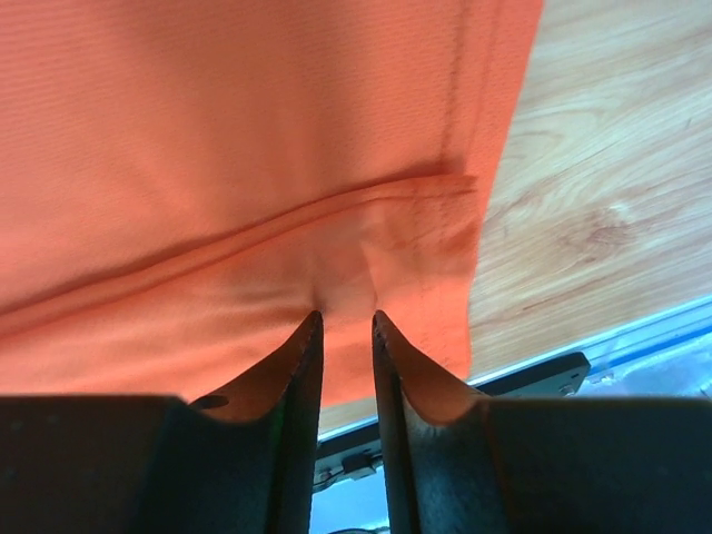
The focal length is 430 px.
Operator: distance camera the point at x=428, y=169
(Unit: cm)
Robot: I'd estimate 11.2 cm.
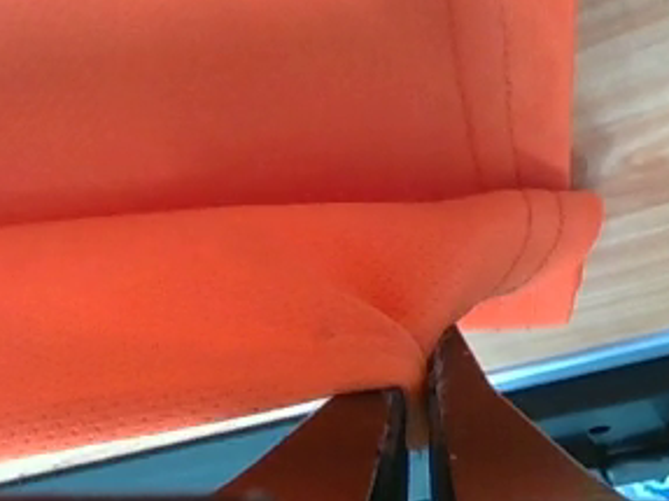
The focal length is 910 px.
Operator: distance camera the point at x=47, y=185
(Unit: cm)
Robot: I'd estimate 15.4 cm.
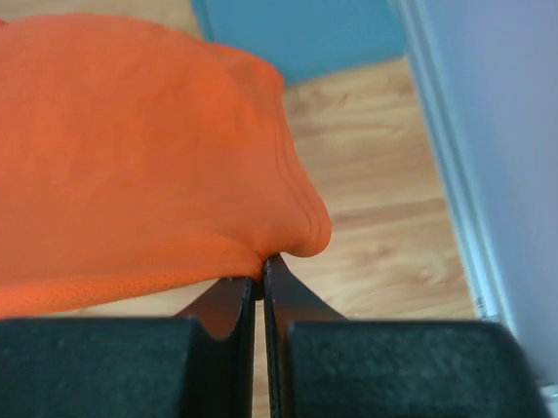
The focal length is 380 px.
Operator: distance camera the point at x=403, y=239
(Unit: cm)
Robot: I'd estimate 51.6 cm.
